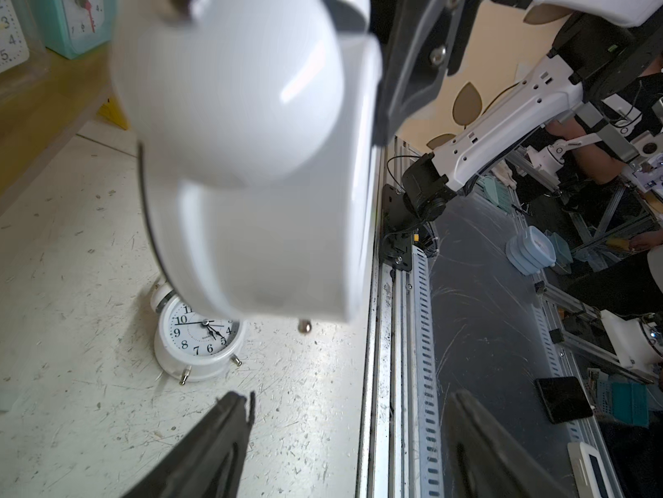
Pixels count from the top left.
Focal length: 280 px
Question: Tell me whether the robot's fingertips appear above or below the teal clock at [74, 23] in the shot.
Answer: below

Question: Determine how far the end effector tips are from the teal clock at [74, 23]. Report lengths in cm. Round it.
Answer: about 31 cm

